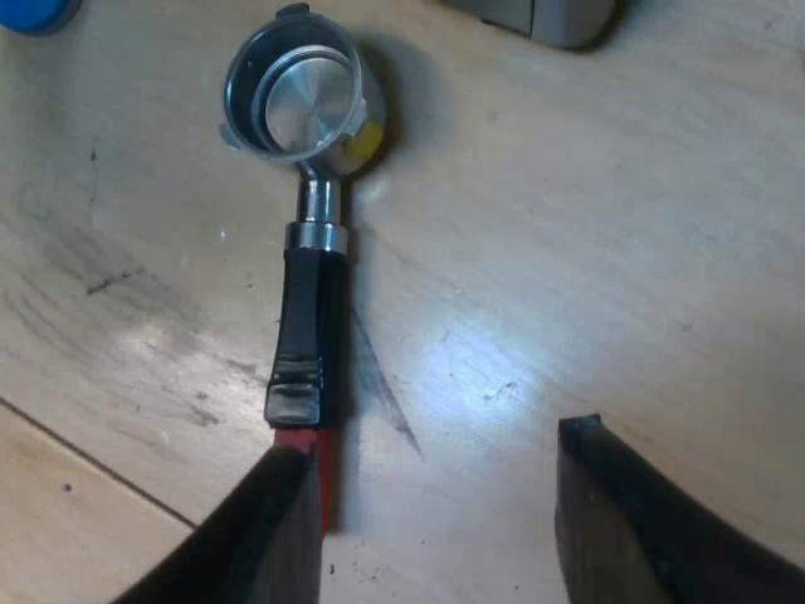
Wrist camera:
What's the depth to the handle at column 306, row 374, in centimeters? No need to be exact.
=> 30
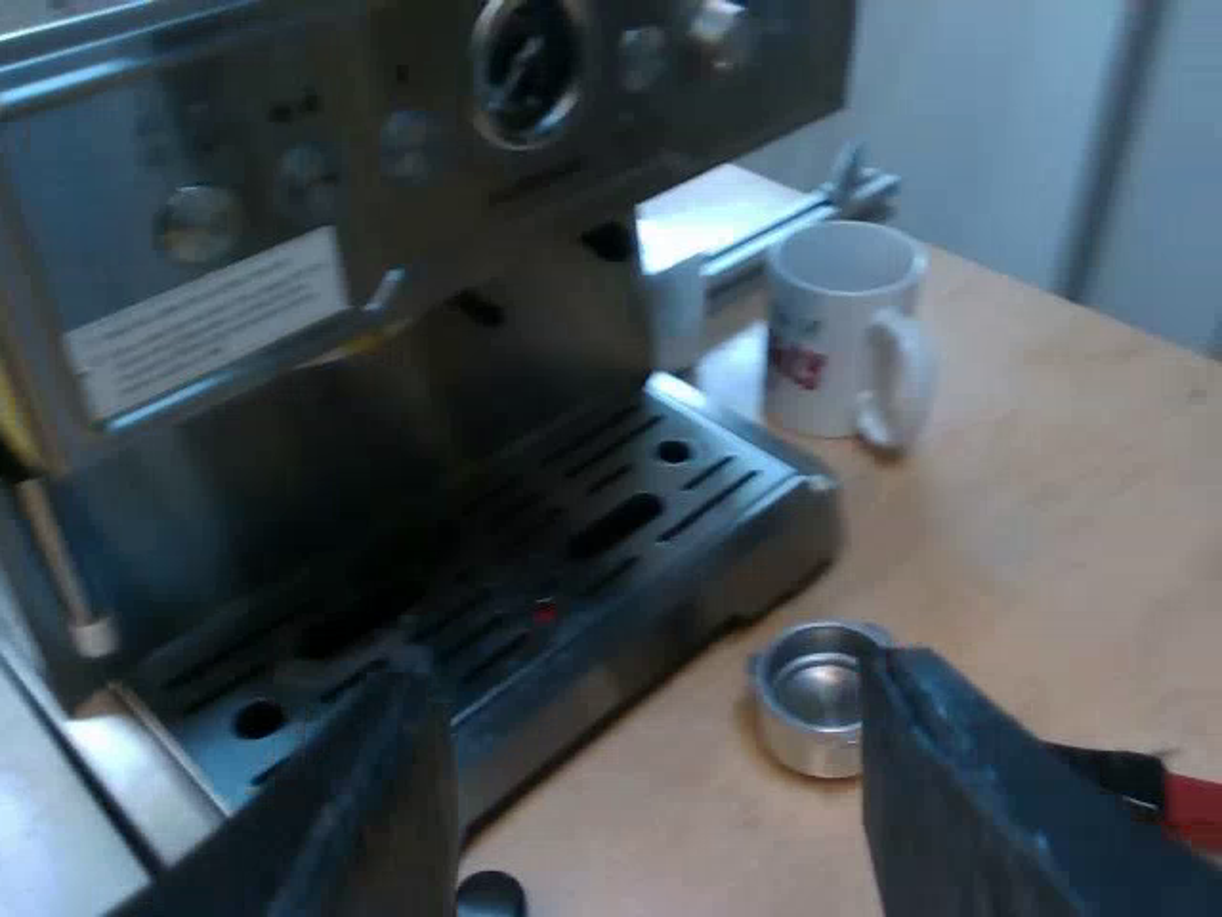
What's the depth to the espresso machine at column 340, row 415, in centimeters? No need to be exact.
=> 48
